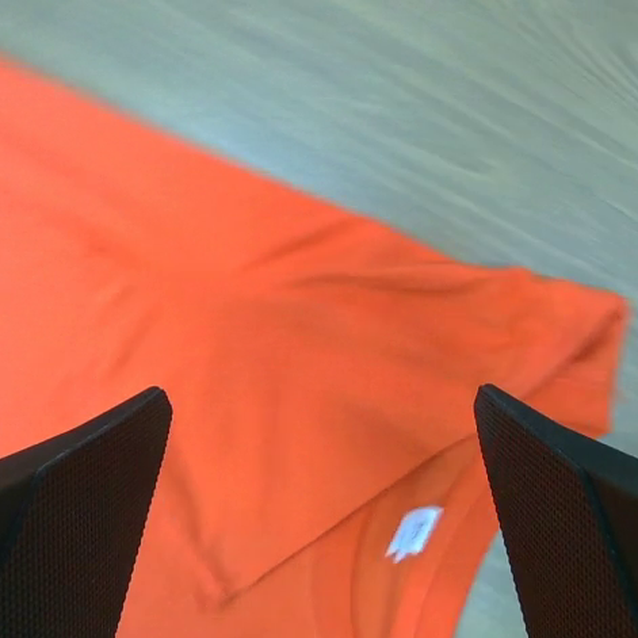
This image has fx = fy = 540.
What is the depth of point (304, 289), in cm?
25.9
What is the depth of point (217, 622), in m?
0.278
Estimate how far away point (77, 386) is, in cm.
28.9
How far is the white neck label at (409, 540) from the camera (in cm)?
27.0
